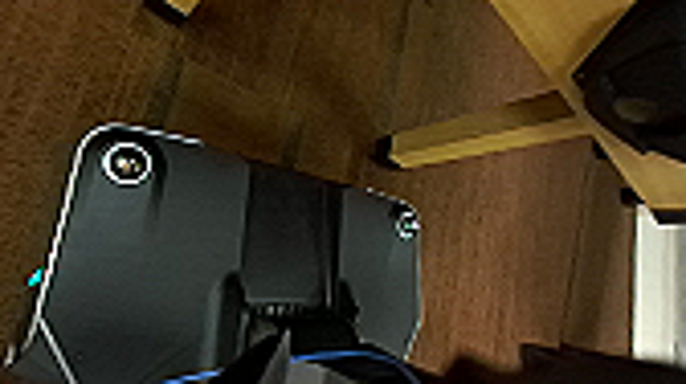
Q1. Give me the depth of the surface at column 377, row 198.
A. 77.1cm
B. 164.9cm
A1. A.

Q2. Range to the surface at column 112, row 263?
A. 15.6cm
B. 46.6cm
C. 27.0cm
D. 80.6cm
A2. B.

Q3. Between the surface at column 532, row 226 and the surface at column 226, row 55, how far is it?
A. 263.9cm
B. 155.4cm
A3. B.

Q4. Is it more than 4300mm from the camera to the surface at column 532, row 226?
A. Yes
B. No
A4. B.

